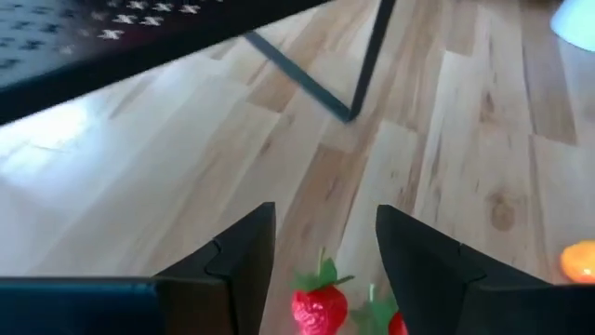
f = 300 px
[request] does pixel 470,203 sit closer to the lens than pixel 541,119 does
1) No
2) Yes
[reply] 2)
[request] Of the two, pixel 297,64 and pixel 373,261, which is closest to the camera?
1) pixel 373,261
2) pixel 297,64
[reply] 1)
[request] How far apart are pixel 180,82 and pixel 470,203 in real space, point to point?
1) 1141 mm
2) 569 mm
3) 284 mm
[reply] 3)
